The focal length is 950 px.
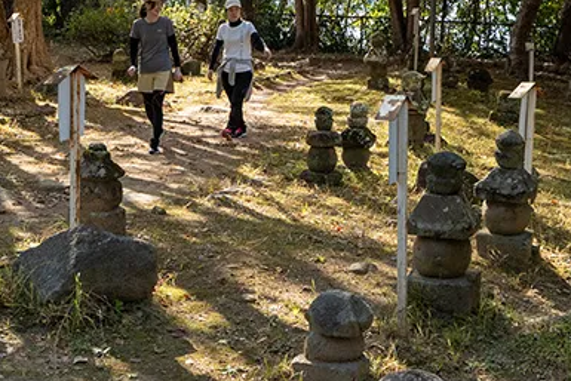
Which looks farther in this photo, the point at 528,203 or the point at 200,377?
the point at 528,203

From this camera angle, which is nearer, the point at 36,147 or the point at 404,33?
the point at 36,147

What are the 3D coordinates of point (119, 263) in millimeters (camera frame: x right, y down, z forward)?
(-961, 420, 5405)

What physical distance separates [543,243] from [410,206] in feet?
4.31

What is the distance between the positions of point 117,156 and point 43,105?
3747 mm

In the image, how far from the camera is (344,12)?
82.0 feet

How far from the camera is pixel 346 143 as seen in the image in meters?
9.40

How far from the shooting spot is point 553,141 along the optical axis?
1220 centimetres

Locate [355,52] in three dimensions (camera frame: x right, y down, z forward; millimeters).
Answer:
(1621, -3268, 22544)

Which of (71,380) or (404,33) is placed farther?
(404,33)

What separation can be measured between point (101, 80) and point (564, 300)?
11.7 metres

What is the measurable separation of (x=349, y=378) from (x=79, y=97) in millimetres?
2659

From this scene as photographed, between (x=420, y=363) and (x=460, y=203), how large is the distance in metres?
1.03

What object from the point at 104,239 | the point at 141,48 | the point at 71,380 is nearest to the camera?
the point at 71,380

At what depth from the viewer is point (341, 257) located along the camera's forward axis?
678cm

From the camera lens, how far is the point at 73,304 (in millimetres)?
5237

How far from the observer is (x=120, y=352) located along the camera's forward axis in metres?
4.98

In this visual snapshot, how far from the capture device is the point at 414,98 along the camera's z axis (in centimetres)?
1093

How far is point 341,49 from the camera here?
2287cm

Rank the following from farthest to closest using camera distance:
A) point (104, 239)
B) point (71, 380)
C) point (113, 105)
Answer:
1. point (113, 105)
2. point (104, 239)
3. point (71, 380)

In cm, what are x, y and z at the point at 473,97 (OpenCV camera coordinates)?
(297, -150, 1539)

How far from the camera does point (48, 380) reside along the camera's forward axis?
4581 millimetres

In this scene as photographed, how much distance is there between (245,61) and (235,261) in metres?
4.00
